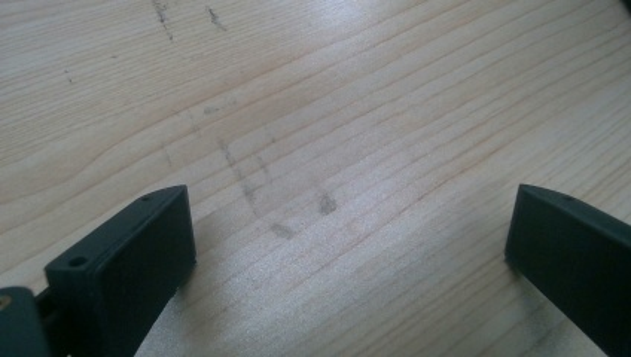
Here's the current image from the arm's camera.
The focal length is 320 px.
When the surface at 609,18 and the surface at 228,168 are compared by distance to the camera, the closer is the surface at 228,168.
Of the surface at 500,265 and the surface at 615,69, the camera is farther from the surface at 615,69.
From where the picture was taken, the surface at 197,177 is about 11.5 centimetres away.
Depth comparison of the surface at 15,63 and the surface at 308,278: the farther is the surface at 15,63.
